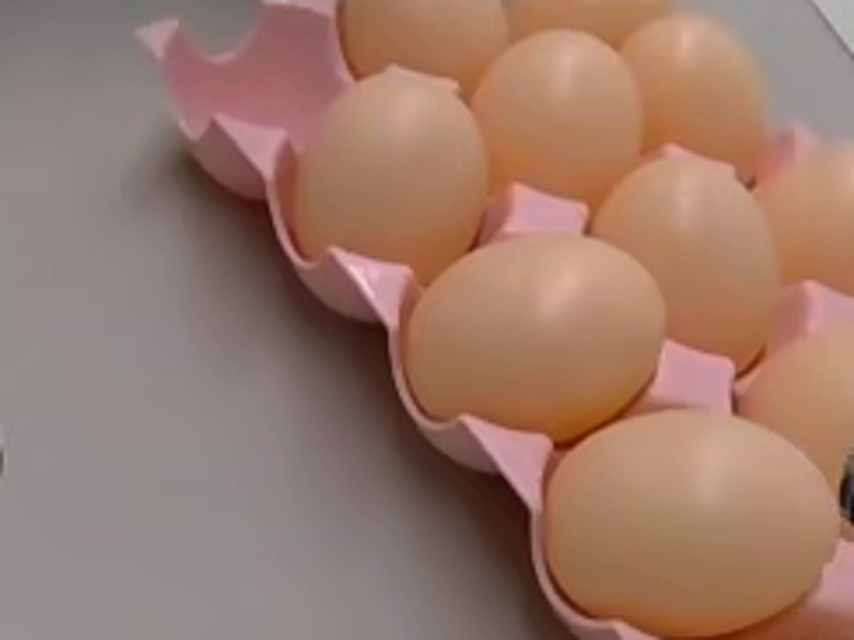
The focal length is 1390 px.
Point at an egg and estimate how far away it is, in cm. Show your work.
Pixel: (687, 519)
Opposite edges: (689, 410), (689, 638)
Size in the image = 638 − 410 = 228 px
Actual size ≈ 3.9 cm
Distance from the camera = focal length × actual size ÷ size in the image = 1390 × 3.9 ÷ 228 = 23.8 cm
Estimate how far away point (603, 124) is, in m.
0.312
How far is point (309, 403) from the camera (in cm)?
28.8
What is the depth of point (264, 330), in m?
0.299
